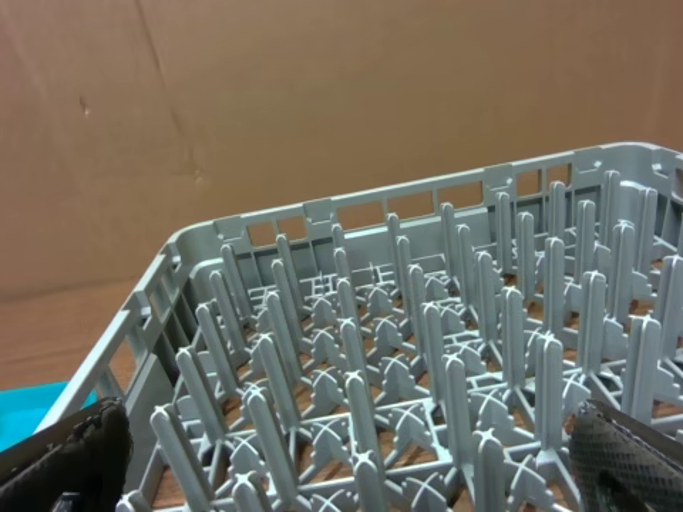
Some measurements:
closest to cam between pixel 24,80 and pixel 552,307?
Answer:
pixel 552,307
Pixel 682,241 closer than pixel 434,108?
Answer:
yes
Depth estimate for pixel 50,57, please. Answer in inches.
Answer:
about 20.4 in
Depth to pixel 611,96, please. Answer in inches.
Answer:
about 21.8 in
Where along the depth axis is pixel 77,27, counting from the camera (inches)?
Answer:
about 19.9 in
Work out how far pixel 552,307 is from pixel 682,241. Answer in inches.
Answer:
about 5.8 in
